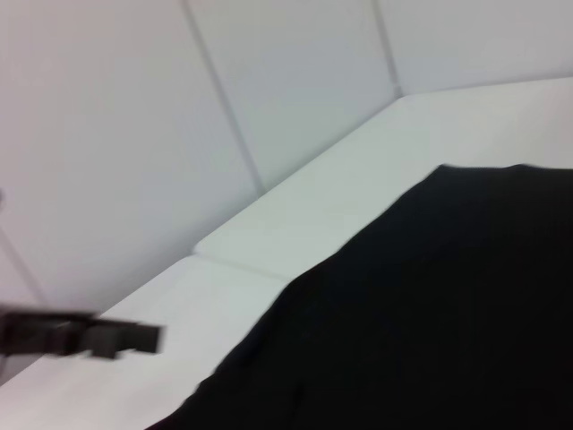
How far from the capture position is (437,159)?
806 mm

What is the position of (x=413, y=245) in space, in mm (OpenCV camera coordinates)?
(138, 33, 616)

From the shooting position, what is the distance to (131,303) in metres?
0.791

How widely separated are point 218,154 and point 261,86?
0.467ft

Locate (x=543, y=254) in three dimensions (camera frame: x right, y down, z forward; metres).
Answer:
(0.240, 0.036, 0.520)

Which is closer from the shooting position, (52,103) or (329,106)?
(52,103)

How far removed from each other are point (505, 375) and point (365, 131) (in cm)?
68.6

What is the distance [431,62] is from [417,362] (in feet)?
2.377

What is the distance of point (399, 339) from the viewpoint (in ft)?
1.621

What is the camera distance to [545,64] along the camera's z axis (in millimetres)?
892

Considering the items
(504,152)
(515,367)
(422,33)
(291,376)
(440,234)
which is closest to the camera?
(515,367)

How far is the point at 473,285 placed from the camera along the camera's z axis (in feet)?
1.709

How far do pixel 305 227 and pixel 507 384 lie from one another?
0.415 m

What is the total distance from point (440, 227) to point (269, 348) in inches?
9.46

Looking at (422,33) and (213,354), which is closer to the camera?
(213,354)

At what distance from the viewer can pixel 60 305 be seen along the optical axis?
31.53 inches

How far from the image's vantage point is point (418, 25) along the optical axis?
1010 mm

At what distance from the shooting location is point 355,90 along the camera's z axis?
41.74 inches

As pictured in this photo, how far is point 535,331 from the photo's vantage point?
442 mm

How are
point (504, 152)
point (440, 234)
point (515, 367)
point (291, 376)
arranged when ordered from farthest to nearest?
point (504, 152) > point (440, 234) > point (291, 376) > point (515, 367)

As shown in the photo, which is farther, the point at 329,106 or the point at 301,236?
the point at 329,106

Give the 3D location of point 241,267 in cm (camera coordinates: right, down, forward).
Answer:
(-7.0, 7.0, 75.2)

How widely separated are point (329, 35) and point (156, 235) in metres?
0.479
